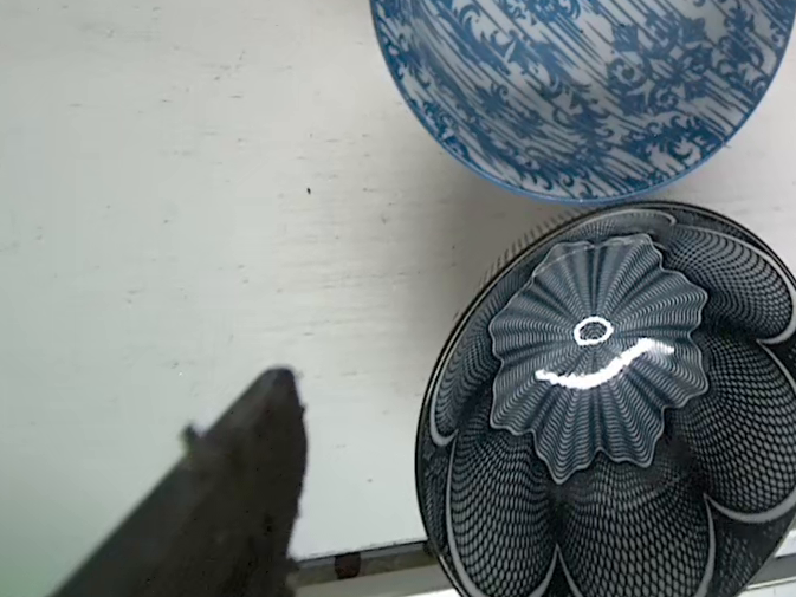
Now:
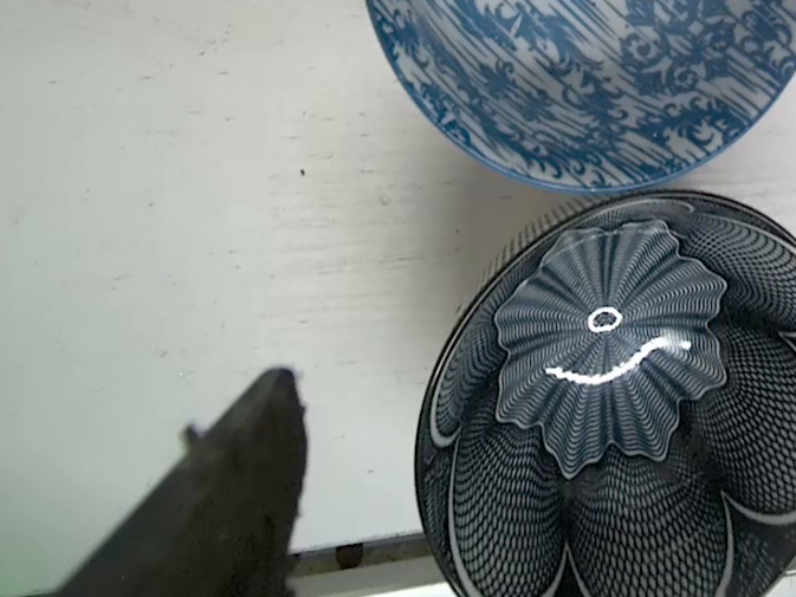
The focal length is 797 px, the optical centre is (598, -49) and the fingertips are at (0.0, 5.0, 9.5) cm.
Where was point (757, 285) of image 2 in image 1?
[736, 295]
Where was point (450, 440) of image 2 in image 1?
[448, 441]
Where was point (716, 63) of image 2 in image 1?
[694, 84]
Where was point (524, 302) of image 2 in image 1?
[516, 312]
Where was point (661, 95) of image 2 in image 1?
[644, 114]
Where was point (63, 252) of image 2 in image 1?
[81, 266]
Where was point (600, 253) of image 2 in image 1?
[588, 266]
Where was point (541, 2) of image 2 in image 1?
[532, 30]
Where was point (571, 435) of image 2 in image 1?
[561, 441]
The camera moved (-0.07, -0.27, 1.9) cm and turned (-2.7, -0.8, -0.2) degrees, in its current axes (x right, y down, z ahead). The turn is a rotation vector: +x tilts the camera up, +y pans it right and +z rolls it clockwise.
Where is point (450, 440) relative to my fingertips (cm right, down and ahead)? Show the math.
Same point in image 1: (448, 441)
Lens distortion: small
Without the rotation = (448, 441) rotated by (2.7, 0.8, 0.2) degrees = (462, 389)
Disparity in y = 389 - 440 = -51 px
Pixels from centre = 389 - (-49) = 438 px
Depth = (focal length * move down - pixels from centre * move ahead) / disparity = (797 * (-0.27) - 438 * 1.9) / (-51) = (-215.19 - 832.2) / (-51) = -1047.39 / (-51) = 20.5 cm
Right of the camera: about -3.8 cm
Down from the camera: about 11.8 cm
Offset = (right, down, depth) - fingertips = (-3.8, 11.8, 20.5) - (0.0, 5.0, 9.5) = (-3.8, 6.8, 11.0) cm
Between the fingers? no
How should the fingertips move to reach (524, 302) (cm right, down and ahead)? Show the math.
Same point in image 1: (516, 312)
Lens distortion: small
Without the rotation = (516, 312) rotated by (2.7, 0.8, 0.2) degrees = (528, 267)
Disparity in y = 267 - 302 = -35 px
Pixels from centre = 267 - (-49) = 316 px
Depth = (focal length * move down - pixels from centre * move ahead) / disparity = (797 * (-0.27) - 316 * 1.9) / (-35) = (-215.19 - 600.4) / (-35) = -815.59 / (-35) = 23.3 cm
Right of the camera: about -2.2 cm
Down from the camera: about 9.6 cm
Offset = (right, down, depth) - fingertips = (-2.2, 9.6, 23.3) - (0.0, 5.0, 9.5) = (-2.2, 4.6, 13.8) cm
Between the fingers? no
